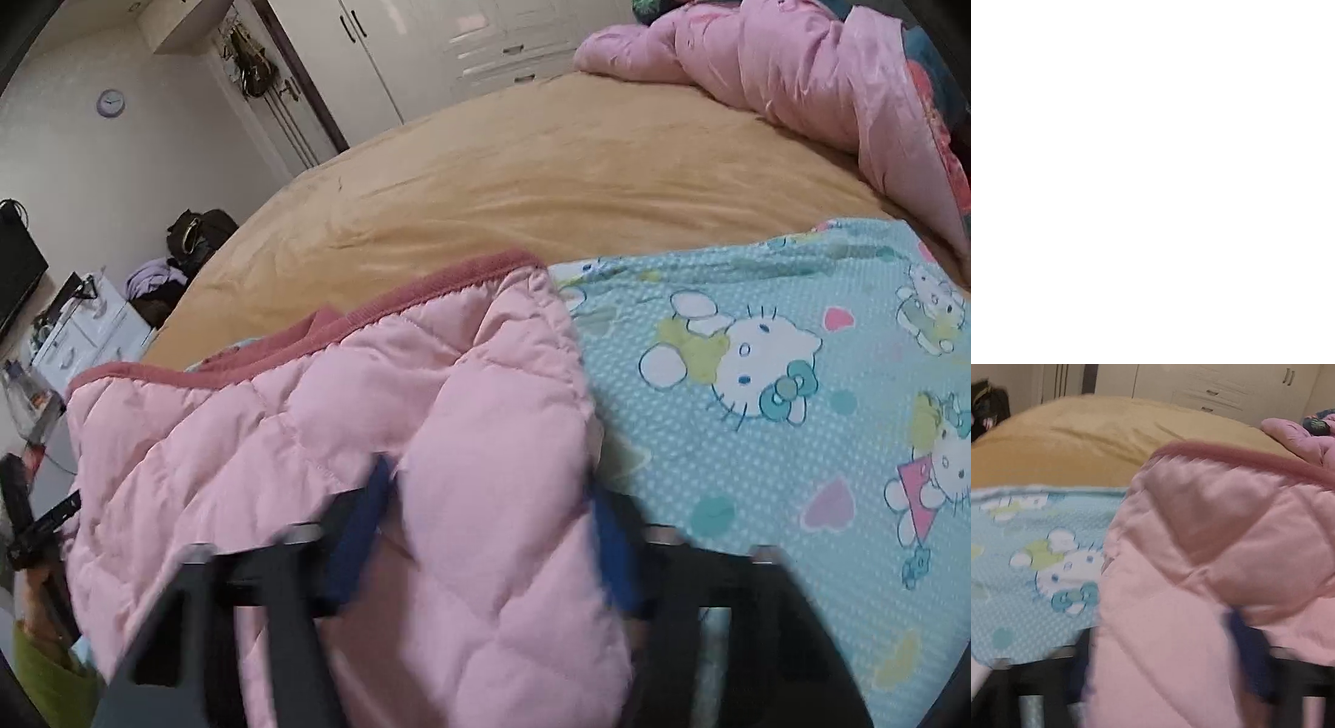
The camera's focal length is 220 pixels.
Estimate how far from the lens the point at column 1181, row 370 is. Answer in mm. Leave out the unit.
1644
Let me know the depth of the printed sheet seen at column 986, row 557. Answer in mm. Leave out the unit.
197
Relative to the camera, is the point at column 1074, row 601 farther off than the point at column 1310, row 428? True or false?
false
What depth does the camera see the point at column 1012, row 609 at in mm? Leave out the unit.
168
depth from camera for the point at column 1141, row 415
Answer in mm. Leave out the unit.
805
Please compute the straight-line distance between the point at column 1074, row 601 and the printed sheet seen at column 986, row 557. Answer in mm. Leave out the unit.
123
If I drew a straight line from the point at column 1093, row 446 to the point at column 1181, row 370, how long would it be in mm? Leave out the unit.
1956
